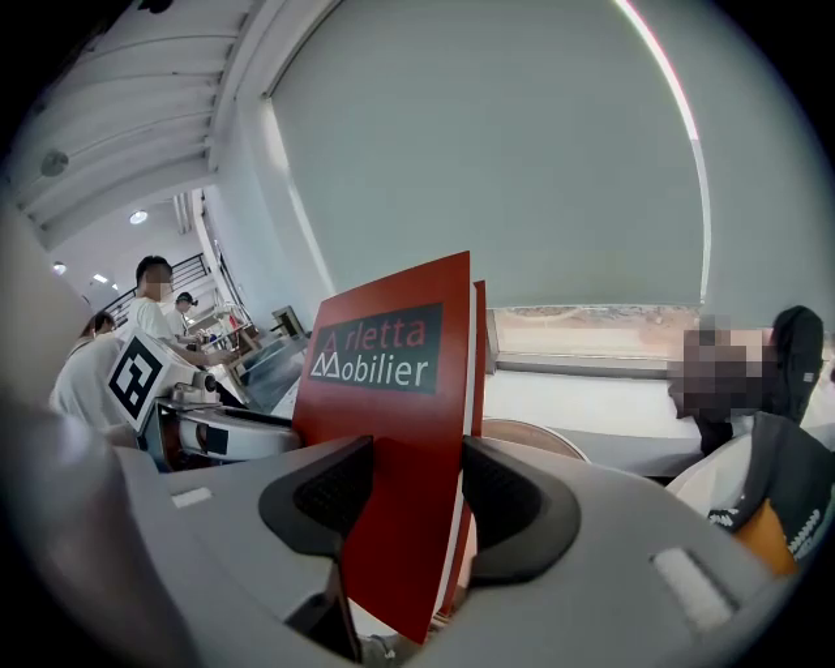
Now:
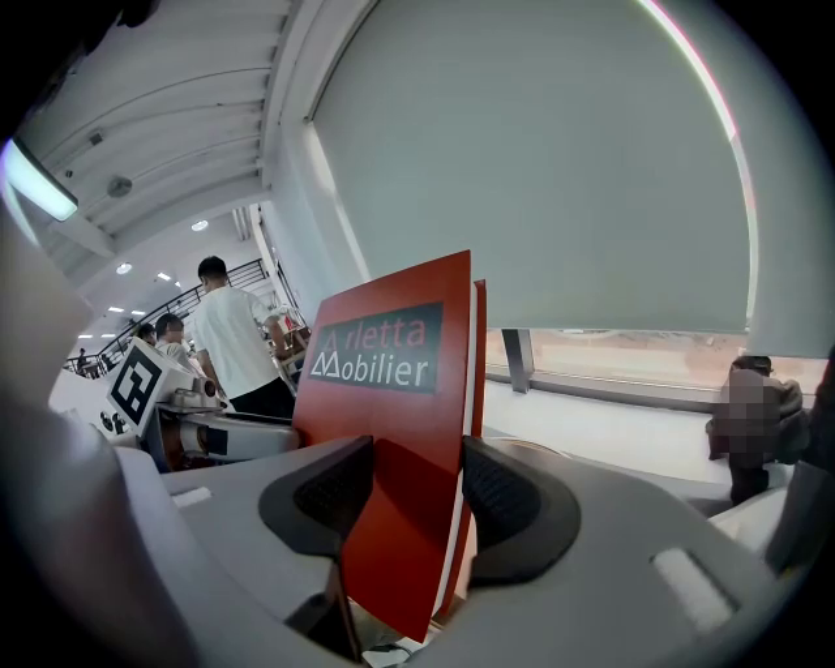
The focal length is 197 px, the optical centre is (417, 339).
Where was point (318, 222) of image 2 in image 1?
[269, 206]
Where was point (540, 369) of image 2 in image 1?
[505, 351]
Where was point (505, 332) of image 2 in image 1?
hidden
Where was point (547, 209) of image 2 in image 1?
[516, 192]
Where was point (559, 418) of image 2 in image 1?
[529, 395]
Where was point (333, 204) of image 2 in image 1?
[285, 187]
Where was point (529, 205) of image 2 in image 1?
[498, 188]
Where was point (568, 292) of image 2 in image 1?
[534, 273]
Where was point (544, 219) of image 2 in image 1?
[513, 202]
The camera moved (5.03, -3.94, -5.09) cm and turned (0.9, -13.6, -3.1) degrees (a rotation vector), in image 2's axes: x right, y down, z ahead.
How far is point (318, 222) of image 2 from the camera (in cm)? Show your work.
Match in image 1: (269, 206)
Lens distortion: too large to triangulate
Depth by eye: about 115.1 cm
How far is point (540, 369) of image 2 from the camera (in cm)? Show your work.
Match in image 1: (505, 351)
Lens distortion: too large to triangulate
Depth by eye: about 89.4 cm
